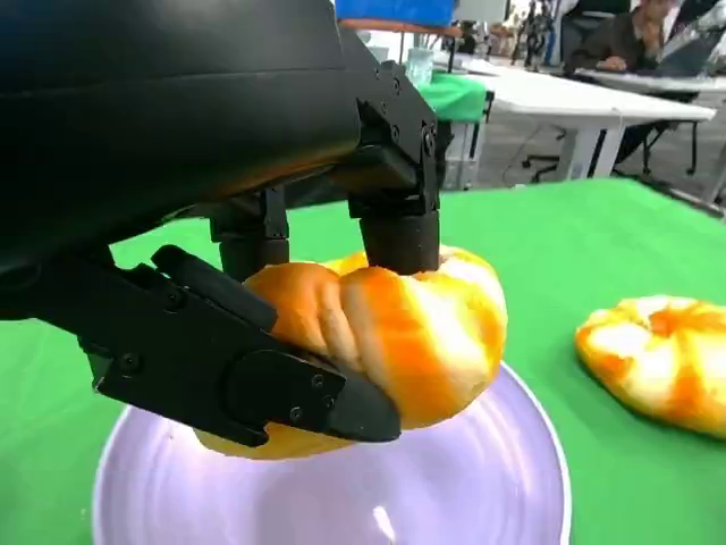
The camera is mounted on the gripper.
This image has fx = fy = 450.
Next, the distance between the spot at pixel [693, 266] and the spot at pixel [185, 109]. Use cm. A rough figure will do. 50
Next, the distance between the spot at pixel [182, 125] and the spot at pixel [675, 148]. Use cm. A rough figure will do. 462
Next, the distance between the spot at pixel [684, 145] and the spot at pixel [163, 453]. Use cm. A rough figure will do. 463
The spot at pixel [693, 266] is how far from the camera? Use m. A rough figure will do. 0.43
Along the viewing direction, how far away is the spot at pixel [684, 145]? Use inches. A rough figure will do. 147
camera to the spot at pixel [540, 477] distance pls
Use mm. 197
